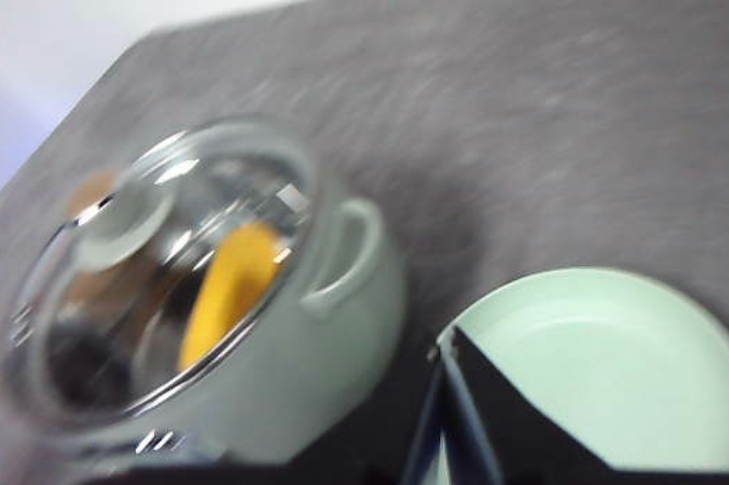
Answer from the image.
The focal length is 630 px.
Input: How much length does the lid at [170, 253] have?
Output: 232 mm
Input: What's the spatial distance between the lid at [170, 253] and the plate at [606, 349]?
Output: 325 mm
